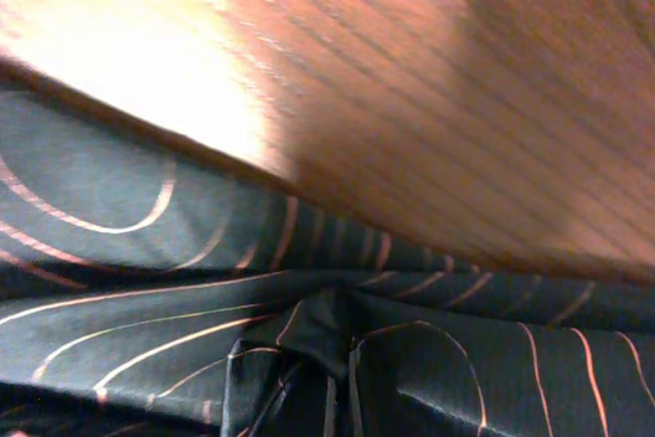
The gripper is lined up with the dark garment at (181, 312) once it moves 1.4 inches to the left and 0.6 inches up.
